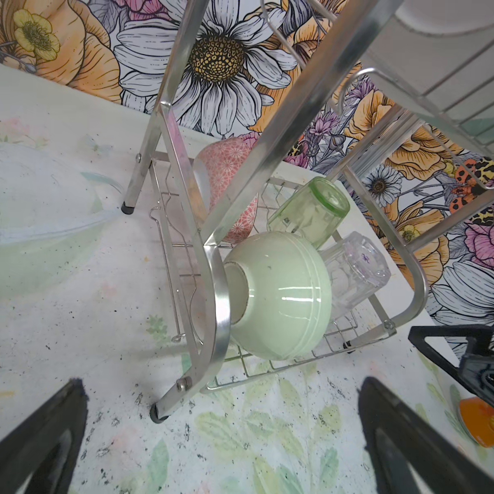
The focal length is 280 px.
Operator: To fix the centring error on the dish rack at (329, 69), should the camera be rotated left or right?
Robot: Right.
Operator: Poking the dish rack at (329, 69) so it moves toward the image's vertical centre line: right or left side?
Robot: Right.
